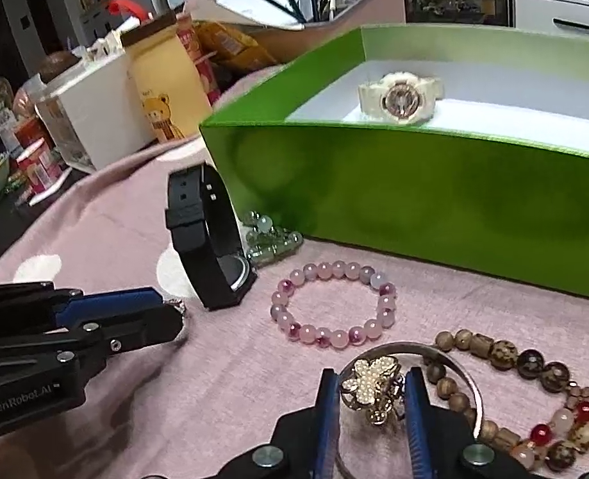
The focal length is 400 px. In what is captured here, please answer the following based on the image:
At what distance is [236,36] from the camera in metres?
0.438

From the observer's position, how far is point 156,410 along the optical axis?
169mm

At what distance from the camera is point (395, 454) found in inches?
4.87

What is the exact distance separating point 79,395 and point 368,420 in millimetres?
109

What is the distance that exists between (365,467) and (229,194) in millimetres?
171

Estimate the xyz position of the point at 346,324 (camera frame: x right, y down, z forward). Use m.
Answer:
(0.023, 0.038, 0.174)

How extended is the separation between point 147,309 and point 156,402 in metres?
0.045

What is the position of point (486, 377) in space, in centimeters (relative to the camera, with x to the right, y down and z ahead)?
(7.4, 5.4, 13.5)

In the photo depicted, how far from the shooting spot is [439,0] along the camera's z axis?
159.8 cm

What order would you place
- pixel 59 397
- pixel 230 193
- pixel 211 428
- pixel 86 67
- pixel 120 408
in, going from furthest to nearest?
pixel 86 67 → pixel 230 193 → pixel 120 408 → pixel 211 428 → pixel 59 397

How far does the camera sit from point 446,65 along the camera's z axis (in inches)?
11.75

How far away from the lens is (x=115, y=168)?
372mm

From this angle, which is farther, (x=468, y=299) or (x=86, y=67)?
(x=86, y=67)

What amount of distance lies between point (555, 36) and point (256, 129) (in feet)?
0.783

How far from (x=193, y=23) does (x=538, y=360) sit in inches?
19.83

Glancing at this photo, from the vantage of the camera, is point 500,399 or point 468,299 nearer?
point 500,399

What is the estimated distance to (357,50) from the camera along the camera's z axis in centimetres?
32.5

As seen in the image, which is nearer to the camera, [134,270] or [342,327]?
[342,327]

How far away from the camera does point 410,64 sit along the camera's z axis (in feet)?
1.040

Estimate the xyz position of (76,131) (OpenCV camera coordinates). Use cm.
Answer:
(-24.7, -12.3, 38.0)

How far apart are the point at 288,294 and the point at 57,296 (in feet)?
0.406

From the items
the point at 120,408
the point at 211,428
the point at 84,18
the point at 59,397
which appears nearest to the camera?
the point at 59,397

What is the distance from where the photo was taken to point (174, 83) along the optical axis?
37.4 cm
